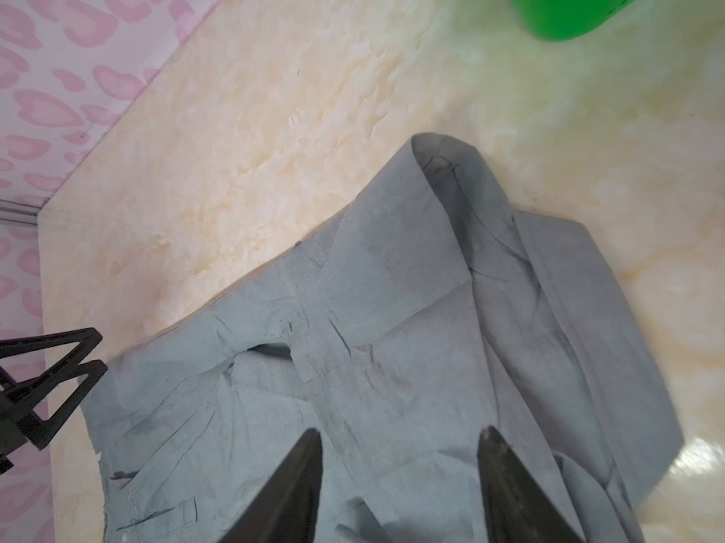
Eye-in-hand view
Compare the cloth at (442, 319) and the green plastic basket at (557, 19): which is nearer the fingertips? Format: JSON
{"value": "cloth"}
